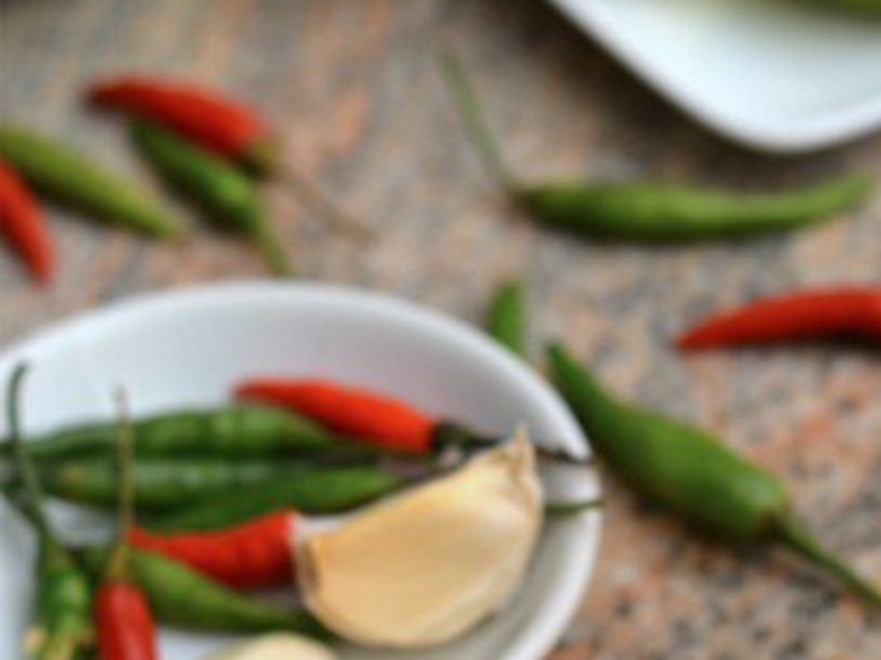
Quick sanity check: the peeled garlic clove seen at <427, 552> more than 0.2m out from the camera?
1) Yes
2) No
1)
